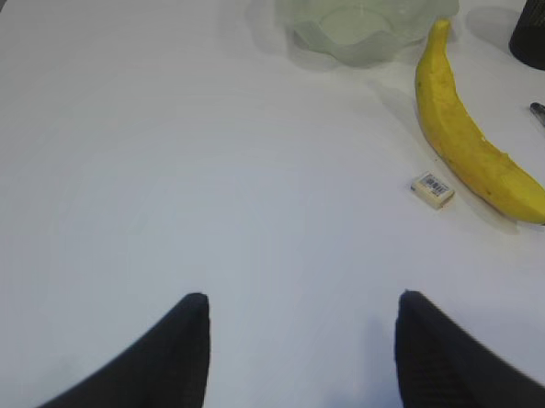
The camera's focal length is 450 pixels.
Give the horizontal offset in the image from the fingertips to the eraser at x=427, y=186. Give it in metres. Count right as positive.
+0.116
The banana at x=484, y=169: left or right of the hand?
right
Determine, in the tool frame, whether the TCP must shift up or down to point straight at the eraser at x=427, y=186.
down
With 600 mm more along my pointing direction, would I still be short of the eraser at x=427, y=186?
Nope
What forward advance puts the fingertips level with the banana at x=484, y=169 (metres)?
0.276
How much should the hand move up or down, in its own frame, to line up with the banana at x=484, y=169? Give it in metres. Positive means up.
-0.039
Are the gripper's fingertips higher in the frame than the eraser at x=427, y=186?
Nope
